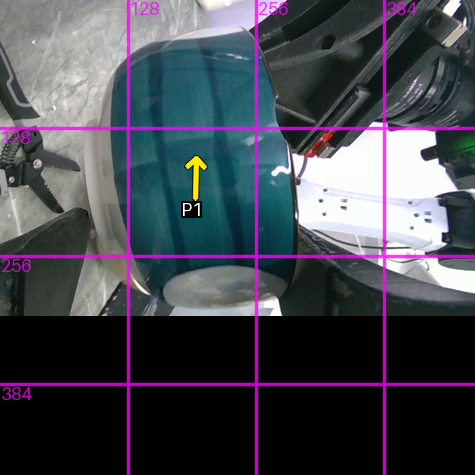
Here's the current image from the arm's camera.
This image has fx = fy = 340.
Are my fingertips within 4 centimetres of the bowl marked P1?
no
